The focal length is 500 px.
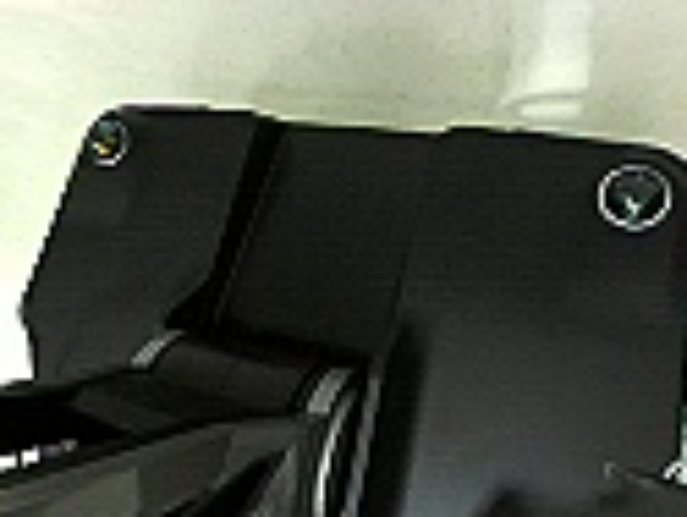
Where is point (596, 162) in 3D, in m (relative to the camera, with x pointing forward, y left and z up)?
(0.402, -0.211, 0.081)

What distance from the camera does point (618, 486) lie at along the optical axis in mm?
334

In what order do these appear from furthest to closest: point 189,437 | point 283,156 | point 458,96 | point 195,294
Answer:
1. point 458,96
2. point 283,156
3. point 195,294
4. point 189,437

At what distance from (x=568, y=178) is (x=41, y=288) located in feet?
1.82

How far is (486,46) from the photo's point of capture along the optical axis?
748 millimetres

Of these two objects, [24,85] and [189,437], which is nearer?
[189,437]

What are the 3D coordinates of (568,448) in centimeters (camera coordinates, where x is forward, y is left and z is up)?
(36.8, -17.2, -14.5)

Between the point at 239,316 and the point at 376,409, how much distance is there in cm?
19.8

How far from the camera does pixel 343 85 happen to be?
814 mm

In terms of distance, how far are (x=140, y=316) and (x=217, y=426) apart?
29.0cm

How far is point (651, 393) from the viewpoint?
1.184ft

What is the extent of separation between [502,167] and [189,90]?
67.6 centimetres

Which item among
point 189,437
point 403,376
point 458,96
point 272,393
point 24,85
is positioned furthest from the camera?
point 24,85

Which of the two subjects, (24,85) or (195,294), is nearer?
(195,294)

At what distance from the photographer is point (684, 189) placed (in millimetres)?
380

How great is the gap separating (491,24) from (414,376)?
0.60m

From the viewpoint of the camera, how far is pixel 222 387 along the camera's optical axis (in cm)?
36.5

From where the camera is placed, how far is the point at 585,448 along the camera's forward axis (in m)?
0.36

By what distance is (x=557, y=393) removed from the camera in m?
0.38

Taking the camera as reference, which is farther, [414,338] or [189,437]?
[414,338]

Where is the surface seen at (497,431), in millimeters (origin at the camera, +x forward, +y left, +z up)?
(381, -120, -136)

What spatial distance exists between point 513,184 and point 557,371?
15.9 centimetres

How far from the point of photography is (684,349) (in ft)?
1.18
